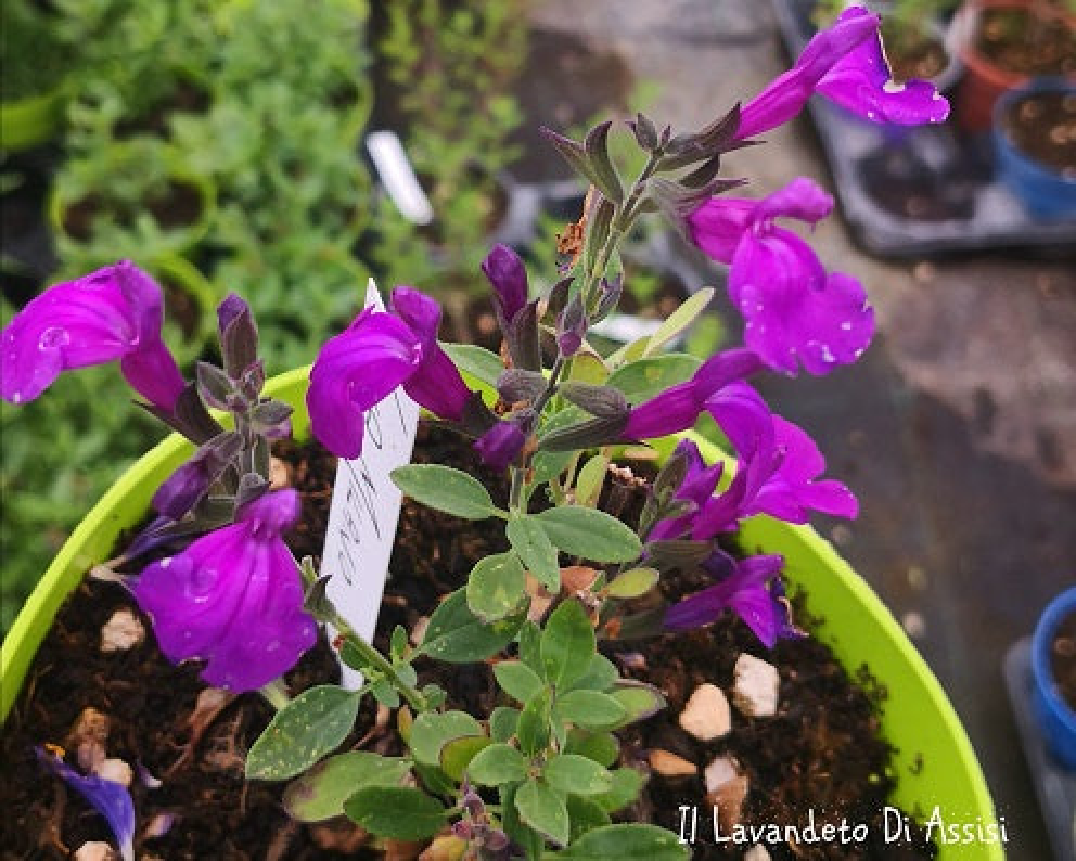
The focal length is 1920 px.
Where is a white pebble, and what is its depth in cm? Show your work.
Pixel: (756, 686)
Edge pixels: (749, 656), (762, 716)
Span in the image = √((762 − 749)² + (716 − 656)²) = 61 px
True span ≈ 1.3 cm
Depth = focal length × true span ÷ span in the image = 1920 × 1.3 ÷ 61 = 40.9 cm
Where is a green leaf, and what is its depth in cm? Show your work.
Pixel: (625, 844)
Edge pixels: (558, 853), (684, 846)
Span in the image = √((684 − 558)² + (853 − 846)²) = 126 px
True span ≈ 2.2 cm
Depth = focal length × true span ÷ span in the image = 1920 × 2.2 ÷ 126 = 33.5 cm
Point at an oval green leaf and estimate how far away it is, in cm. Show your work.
Pixel: (302, 734)
Edge pixels: (248, 777), (356, 692)
Span in the image = √((356 − 248)² + (777 − 692)²) = 137 px
True span ≈ 2.4 cm
Depth = focal length × true span ÷ span in the image = 1920 × 2.4 ÷ 137 = 33.6 cm
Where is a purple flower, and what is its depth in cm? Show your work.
Pixel: (233, 599)
Edge pixels: (202, 677), (278, 491)
Span in the image = √((278 − 202)² + (677 − 491)²) = 201 px
True span ≈ 3.0 cm
Depth = focal length × true span ÷ span in the image = 1920 × 3.0 ÷ 201 = 28.7 cm
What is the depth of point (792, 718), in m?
0.404
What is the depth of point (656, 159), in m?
0.311
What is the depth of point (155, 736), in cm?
39.4
